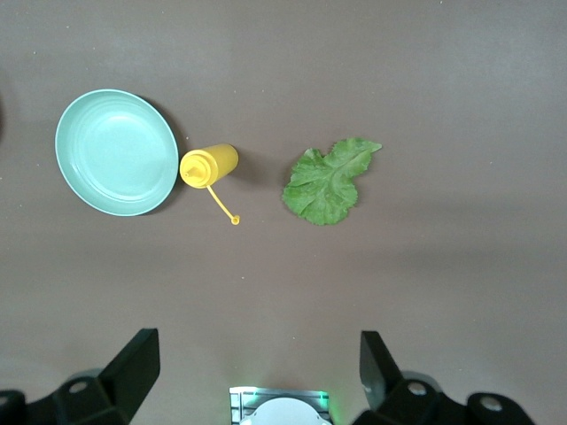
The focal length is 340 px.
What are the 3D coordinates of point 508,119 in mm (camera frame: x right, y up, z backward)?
(334, 143, -510)

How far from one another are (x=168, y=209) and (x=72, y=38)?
295 mm

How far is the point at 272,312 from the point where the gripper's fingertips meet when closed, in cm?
47.9

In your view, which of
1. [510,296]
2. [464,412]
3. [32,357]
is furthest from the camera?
[32,357]

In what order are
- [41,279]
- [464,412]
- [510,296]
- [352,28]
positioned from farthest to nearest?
[41,279]
[510,296]
[352,28]
[464,412]

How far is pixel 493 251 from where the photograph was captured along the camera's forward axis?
1.866ft

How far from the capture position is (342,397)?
671mm

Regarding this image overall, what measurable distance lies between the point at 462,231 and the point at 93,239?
63.6 cm

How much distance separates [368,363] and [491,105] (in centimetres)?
51.3

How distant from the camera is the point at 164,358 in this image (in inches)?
26.41

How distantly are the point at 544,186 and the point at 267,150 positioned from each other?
0.439 m

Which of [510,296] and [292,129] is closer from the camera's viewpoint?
[292,129]

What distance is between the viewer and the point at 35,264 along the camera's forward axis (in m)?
0.629

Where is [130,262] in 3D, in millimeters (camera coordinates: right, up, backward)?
(-280, -88, -616)

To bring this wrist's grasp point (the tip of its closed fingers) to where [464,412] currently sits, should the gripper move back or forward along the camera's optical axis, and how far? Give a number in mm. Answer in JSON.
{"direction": "back", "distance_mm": 65}

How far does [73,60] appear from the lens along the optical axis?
0.525m

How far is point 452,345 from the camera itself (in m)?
0.623

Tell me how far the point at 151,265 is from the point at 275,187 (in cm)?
26.8

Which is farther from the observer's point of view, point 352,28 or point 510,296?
point 510,296

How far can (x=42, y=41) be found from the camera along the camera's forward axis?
20.45 inches

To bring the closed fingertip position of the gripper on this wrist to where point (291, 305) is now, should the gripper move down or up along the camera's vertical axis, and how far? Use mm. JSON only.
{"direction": "down", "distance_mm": 107}

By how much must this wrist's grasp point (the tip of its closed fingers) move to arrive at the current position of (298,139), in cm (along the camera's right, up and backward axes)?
(3.0, 17.7, -37.4)

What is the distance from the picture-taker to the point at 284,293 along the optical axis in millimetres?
615

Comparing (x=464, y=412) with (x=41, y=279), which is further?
(x=41, y=279)

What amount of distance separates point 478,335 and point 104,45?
0.790m

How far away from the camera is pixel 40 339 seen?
67.5 centimetres

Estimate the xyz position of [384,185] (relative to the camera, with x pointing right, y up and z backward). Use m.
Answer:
(0.157, 0.046, -0.549)
